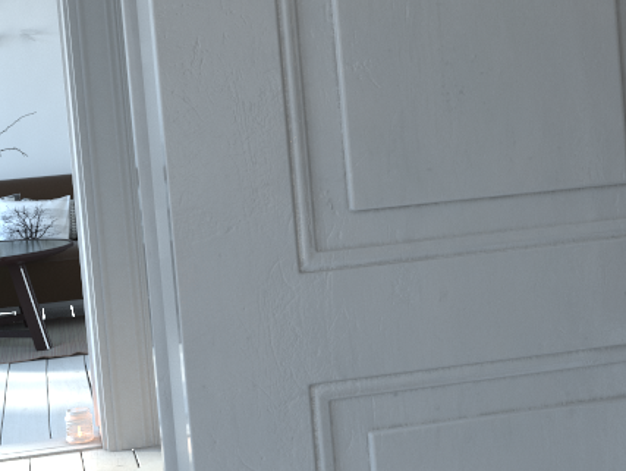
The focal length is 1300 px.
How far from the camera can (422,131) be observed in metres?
1.32

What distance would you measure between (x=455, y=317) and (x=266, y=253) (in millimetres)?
209

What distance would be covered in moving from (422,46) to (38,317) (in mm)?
5500

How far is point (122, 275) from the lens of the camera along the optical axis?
170 inches

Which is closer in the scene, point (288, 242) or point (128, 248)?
point (288, 242)

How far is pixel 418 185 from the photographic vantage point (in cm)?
132

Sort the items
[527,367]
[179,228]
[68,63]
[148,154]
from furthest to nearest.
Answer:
[68,63] > [148,154] > [527,367] > [179,228]

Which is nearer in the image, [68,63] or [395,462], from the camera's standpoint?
[395,462]

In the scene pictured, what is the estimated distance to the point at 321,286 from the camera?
131cm

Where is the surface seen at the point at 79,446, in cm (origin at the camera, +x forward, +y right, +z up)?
(441, -78, -71)

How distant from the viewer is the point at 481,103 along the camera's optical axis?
1329 mm

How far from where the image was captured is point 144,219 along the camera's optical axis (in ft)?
5.32

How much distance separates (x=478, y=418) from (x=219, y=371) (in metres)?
0.28

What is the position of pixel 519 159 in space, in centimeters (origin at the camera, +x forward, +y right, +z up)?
(134, 21, 8)

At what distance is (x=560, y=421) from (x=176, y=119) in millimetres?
509

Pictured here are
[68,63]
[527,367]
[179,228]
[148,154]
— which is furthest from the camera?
[68,63]

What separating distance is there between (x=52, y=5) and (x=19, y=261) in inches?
90.6

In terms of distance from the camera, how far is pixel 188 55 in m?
1.26

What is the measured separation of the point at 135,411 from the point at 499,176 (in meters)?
3.18

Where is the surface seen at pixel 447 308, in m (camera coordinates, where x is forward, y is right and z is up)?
(1.34, 0.14, -0.07)

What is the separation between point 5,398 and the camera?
5455 millimetres

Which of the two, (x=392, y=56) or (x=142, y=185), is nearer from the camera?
(x=392, y=56)

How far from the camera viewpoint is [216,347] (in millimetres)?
1288
